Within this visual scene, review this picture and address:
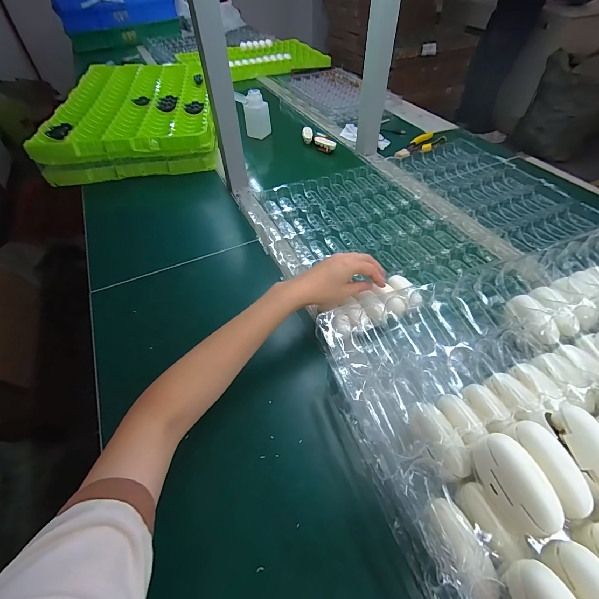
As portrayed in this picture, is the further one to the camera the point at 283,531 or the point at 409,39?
the point at 409,39

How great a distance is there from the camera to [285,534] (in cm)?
30.6

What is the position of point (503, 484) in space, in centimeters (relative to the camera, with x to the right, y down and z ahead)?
(15.6, 14.1, 24.2)

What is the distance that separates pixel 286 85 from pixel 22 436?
1.330 metres

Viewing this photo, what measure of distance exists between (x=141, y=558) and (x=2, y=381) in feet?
2.983

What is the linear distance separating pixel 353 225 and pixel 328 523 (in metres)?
0.477

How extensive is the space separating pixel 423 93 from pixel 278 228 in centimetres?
227.0

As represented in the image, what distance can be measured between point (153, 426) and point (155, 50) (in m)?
1.897

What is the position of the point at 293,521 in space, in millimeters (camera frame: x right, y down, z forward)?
(-6, 219, 313)

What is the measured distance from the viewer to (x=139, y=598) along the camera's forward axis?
0.634 feet

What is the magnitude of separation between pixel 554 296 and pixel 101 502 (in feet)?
1.630

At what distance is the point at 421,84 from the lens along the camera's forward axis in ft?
7.068

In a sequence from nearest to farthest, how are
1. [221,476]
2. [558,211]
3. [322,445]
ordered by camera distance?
[221,476] < [322,445] < [558,211]

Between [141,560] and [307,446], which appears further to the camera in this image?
[307,446]

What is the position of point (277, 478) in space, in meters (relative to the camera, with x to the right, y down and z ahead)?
(-0.024, 0.190, 0.336)

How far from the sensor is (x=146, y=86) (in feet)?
3.178

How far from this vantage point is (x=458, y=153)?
77.7 cm

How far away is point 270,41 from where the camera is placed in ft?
4.913

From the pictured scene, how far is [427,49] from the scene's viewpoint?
6.557ft

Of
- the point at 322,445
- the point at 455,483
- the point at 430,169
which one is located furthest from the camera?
the point at 430,169

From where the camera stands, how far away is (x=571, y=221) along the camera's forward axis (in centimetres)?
59.4

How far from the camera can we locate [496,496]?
247 millimetres

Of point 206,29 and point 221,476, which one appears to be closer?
point 221,476
